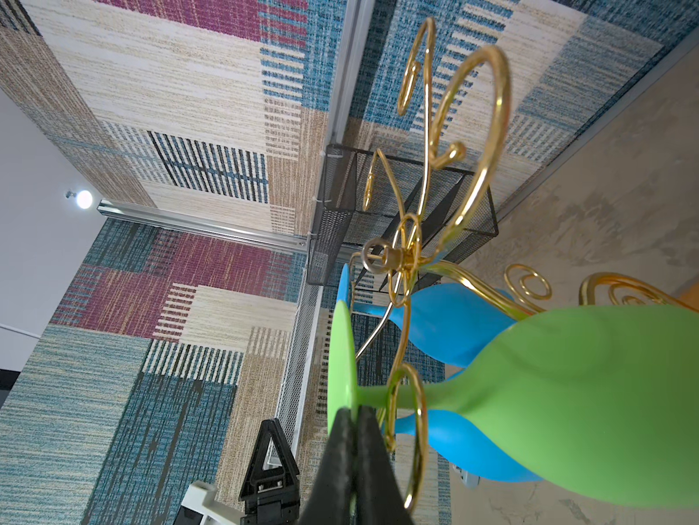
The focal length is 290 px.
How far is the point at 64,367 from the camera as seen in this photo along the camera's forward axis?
2.127ft

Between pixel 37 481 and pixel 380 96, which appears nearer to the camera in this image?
pixel 380 96

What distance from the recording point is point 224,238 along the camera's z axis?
83.9 centimetres

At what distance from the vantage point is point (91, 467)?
595 millimetres

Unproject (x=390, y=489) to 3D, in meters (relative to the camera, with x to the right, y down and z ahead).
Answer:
(0.009, 0.046, 0.065)

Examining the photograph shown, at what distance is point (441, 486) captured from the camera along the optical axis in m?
0.72

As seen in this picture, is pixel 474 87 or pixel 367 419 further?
pixel 474 87

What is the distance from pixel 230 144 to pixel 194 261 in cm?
36.3

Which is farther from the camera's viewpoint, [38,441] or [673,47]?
[38,441]

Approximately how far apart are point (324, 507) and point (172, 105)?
60.8 cm

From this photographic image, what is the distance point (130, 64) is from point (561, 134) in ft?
2.26

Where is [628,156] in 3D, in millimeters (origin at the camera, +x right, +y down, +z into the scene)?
(364, -128, 376)

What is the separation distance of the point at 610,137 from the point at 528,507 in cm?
51.6

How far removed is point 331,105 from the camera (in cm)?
43.2

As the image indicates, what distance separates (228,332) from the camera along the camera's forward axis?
2.457 feet

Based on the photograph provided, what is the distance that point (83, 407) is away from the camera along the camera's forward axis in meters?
0.63

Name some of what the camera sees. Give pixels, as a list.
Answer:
- thin gold wire rack [379, 259]

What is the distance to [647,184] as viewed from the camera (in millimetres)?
349
